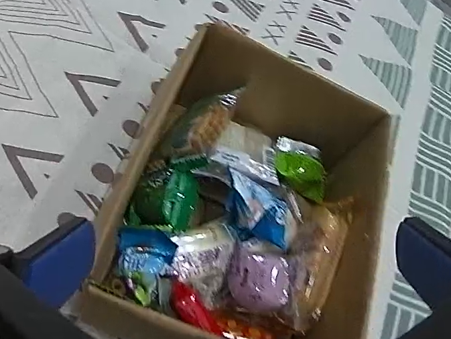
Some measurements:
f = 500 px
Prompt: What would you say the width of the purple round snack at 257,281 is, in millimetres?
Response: 38 millimeters.

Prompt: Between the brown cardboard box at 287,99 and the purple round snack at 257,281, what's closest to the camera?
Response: The purple round snack.

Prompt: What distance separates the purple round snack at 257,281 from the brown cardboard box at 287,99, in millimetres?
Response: 137 millimeters.

